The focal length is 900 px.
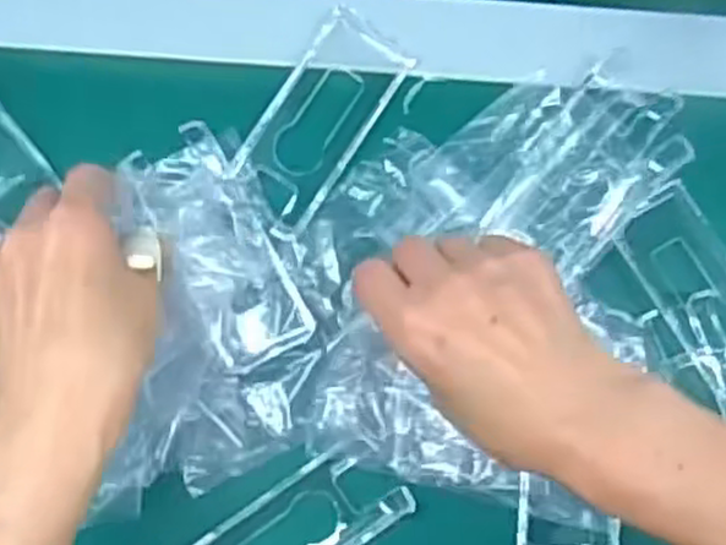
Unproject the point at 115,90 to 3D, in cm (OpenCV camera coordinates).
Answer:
(-12.4, -9.2, 45.5)

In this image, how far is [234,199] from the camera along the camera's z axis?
1.352ft

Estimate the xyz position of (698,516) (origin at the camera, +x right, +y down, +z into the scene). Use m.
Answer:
(0.108, 0.079, 0.293)

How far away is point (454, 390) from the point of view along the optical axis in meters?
0.337

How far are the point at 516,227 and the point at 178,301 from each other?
0.156 m

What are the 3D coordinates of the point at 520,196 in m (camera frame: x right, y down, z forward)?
(0.071, -0.034, 0.412)

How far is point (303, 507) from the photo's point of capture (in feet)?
1.348

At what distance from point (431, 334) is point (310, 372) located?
8.8 cm

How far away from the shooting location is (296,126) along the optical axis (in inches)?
16.63

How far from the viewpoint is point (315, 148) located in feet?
1.385

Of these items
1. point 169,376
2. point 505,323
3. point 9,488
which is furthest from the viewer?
point 169,376

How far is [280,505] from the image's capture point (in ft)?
1.345

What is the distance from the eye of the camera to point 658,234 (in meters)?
0.428

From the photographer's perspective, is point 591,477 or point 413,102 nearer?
point 591,477

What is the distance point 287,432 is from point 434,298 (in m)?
0.108

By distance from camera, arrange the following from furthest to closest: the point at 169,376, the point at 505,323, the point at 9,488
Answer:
the point at 169,376, the point at 505,323, the point at 9,488

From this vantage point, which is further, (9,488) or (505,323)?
(505,323)

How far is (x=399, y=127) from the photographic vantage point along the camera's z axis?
0.428 metres

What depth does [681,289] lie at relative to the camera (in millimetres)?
428

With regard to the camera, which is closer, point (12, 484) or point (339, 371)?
point (12, 484)

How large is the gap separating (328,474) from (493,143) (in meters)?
0.169

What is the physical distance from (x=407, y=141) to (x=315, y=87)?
0.050 m

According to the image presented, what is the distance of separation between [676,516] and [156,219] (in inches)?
9.63
